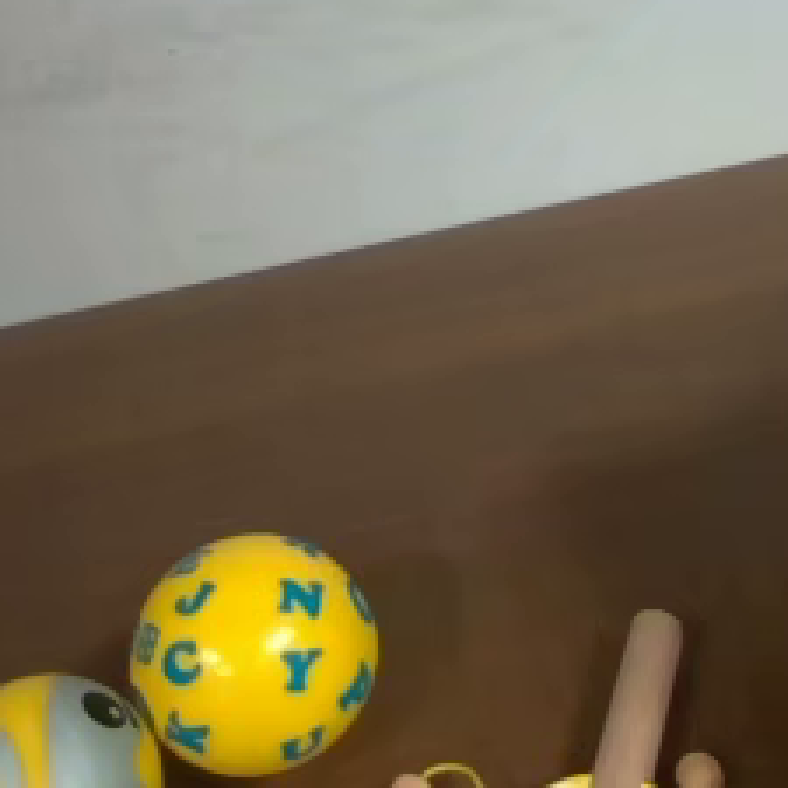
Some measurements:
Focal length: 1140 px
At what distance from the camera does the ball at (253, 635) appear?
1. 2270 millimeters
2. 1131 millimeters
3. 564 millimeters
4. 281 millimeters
4

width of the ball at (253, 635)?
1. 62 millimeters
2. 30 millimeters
1

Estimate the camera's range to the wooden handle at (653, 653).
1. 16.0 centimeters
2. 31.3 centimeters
2

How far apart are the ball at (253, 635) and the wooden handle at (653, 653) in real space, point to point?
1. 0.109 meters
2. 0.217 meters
1

